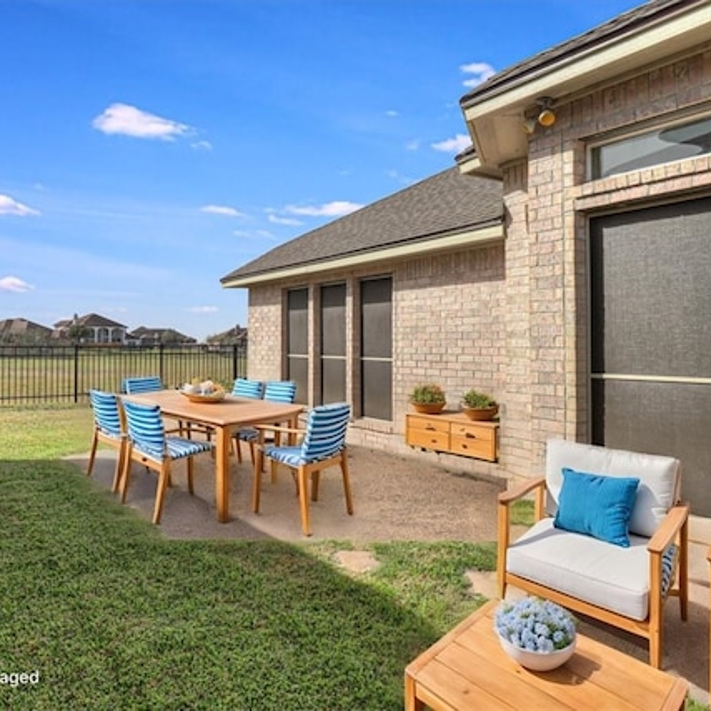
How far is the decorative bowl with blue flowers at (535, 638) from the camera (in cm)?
190.5
